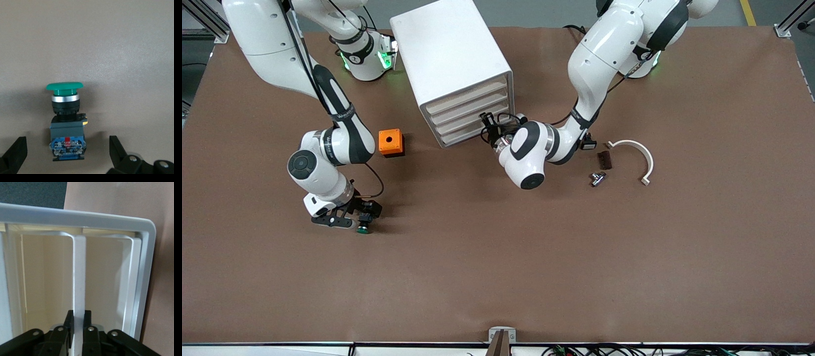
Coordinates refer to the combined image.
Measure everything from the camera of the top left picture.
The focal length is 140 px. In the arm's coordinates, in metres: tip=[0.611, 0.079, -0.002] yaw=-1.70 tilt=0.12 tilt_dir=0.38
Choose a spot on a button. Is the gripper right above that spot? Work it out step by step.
Button: at (65, 119)
Where the gripper would land: (67, 138)
Offset right in the picture ≈ 0.000 m
Offset up in the picture ≈ 0.028 m
Picture right, in the arm's axes = (cos(yaw), sin(yaw)) = (cos(-1.70), sin(-1.70)) = (-0.129, -0.992)
Picture up, in the arm's axes = (-sin(yaw), cos(yaw)) = (0.992, -0.129)
Move = offset right * picture right + offset up * picture up = 0.000 * (-0.129, -0.992) + 0.028 * (0.992, -0.129) = (0.028, -0.004) m
Goal = tip + move = (0.611, 0.079) + (0.028, -0.004) = (0.639, 0.075) m
Distance to move = sqrt(0.028^2 + (-0.004)^2) = 0.028 m
Lined up (within 0.02 m)? 0.028 >= 0.02, so no
